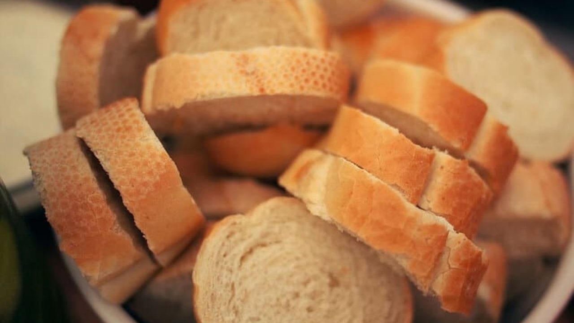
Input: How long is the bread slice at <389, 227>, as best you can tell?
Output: about 0.070 m
